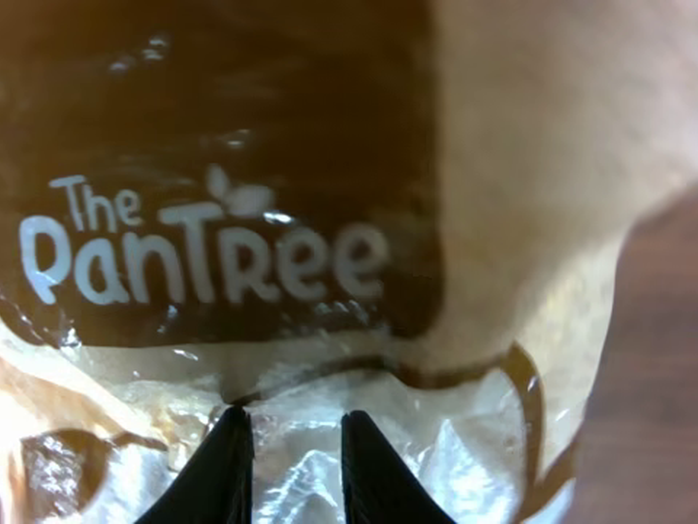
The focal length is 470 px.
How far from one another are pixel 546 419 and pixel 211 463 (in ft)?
0.25

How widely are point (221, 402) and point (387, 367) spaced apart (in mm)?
37

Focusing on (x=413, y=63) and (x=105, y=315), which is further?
(x=105, y=315)

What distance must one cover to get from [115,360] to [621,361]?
0.11m

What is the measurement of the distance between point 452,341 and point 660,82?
5.6 cm

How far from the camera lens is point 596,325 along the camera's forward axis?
9.9 cm

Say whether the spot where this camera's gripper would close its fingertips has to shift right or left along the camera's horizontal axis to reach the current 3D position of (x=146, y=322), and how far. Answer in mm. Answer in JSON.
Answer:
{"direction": "left", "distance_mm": 36}

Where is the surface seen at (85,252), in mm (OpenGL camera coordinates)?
(-55, 2, -94)

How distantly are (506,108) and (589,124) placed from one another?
14mm

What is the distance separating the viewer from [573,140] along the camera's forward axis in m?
0.08

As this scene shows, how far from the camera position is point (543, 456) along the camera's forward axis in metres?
0.11

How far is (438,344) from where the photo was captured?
97 millimetres

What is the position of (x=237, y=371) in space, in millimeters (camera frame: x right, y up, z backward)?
(-24, -24, -100)

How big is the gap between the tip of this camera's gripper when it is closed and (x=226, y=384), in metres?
0.02

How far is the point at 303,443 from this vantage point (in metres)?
0.10

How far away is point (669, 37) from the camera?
0.08 metres

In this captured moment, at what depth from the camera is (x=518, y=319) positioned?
9.6 cm

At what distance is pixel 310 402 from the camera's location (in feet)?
0.33

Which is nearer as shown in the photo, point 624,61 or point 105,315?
point 624,61

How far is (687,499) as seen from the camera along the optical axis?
0.399 feet

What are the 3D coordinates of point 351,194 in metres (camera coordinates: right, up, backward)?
(0.000, 0.013, -0.088)

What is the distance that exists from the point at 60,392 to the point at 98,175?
56mm

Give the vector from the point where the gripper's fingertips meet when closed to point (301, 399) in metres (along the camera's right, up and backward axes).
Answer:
(-0.002, 0.005, -0.006)

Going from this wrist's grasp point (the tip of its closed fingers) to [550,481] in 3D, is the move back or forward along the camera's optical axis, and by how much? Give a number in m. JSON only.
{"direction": "forward", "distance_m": 0.021}
